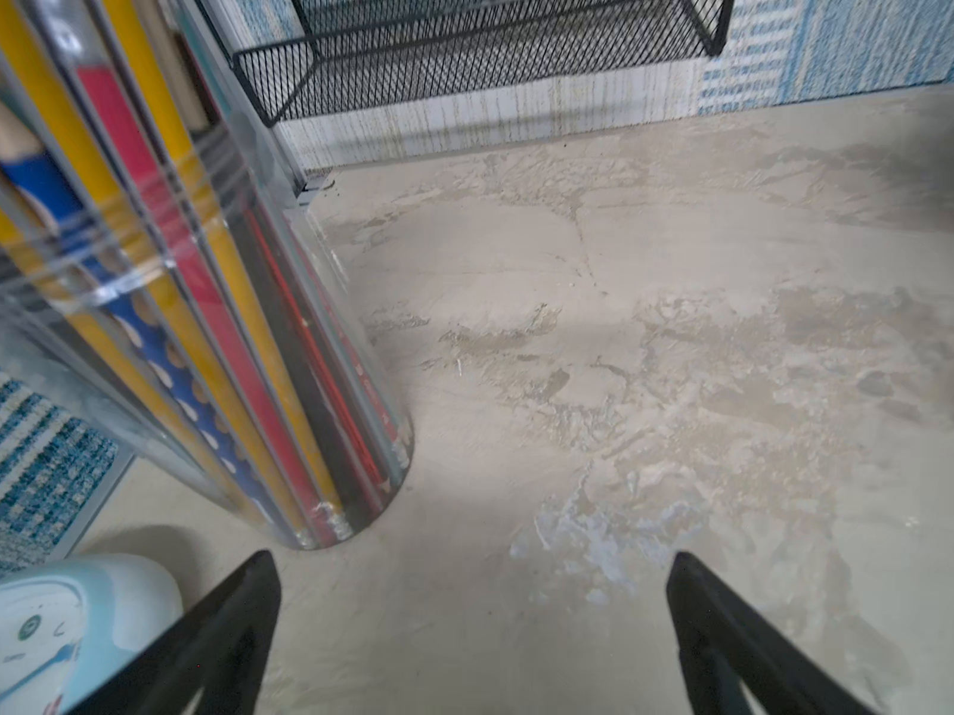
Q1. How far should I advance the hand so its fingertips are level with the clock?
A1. Estimated 0.014 metres.

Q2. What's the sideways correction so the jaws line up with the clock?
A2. Just about 0.147 metres to the left.

